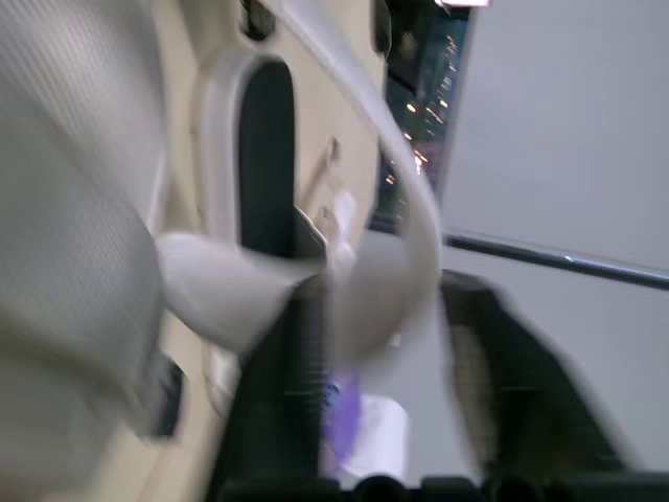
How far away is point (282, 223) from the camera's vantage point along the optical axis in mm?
253

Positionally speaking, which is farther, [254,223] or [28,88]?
[254,223]

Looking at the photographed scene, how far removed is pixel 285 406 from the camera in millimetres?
65

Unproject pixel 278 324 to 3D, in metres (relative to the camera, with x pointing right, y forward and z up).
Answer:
(-0.012, 0.080, -0.014)

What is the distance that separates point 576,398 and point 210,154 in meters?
0.175

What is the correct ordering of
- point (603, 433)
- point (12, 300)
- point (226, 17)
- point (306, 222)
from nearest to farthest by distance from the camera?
1. point (603, 433)
2. point (12, 300)
3. point (226, 17)
4. point (306, 222)

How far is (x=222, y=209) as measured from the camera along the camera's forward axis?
193 mm

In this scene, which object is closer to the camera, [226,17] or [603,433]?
[603,433]

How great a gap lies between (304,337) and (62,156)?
0.260ft

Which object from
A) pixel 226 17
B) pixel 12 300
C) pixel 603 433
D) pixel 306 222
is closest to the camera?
pixel 603 433

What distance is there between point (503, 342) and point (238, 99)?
164mm

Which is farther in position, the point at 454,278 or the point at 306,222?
the point at 306,222

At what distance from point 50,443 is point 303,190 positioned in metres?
0.222

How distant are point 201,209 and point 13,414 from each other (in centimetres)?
10.6

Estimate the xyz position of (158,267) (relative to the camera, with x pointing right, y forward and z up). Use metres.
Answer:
(-0.052, 0.117, -0.004)

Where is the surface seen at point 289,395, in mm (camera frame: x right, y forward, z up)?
(-8, 66, -23)

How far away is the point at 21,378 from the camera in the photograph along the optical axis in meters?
0.101

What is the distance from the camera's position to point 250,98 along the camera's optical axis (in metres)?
0.190

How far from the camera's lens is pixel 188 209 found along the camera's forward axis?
0.626 feet

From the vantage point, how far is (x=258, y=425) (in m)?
0.062

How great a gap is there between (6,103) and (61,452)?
0.101 m

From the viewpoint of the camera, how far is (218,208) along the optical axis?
0.632 feet

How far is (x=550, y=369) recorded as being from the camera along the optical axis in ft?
0.231
